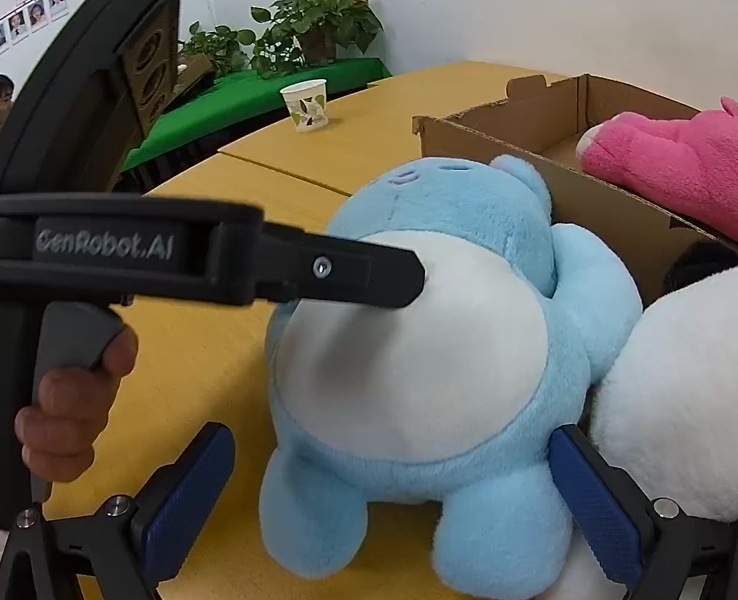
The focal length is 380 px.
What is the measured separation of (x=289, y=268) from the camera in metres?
0.08

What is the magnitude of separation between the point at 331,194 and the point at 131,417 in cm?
25.7

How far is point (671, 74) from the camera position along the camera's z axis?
53.2 centimetres

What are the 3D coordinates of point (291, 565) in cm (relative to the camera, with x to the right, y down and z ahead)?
(-2.6, 8.2, 9.4)

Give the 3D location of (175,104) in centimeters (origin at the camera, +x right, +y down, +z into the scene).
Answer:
(-73.5, -73.9, 114.4)

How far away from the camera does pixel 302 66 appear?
1139 mm

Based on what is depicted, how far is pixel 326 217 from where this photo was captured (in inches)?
12.45

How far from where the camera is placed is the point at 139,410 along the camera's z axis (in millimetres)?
198

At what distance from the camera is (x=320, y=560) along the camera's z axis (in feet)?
0.31

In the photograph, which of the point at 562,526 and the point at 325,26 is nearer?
the point at 562,526

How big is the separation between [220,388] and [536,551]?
7.13 inches

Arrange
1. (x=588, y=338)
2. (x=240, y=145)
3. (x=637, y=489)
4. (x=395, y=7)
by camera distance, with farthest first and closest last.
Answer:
(x=395, y=7) → (x=240, y=145) → (x=588, y=338) → (x=637, y=489)

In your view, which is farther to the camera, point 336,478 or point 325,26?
point 325,26

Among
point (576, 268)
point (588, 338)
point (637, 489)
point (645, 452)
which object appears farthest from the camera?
point (576, 268)

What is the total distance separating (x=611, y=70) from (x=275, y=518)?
103.7 cm

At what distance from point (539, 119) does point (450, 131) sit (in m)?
0.17

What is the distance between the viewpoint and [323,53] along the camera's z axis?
3.527 ft

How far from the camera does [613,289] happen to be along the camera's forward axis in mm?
120

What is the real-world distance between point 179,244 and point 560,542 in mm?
124

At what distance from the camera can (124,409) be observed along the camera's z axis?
20.0 cm

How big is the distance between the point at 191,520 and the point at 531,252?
140mm

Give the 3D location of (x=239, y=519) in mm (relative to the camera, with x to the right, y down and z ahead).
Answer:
(-60, 99, 143)

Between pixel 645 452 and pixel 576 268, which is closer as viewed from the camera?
pixel 645 452
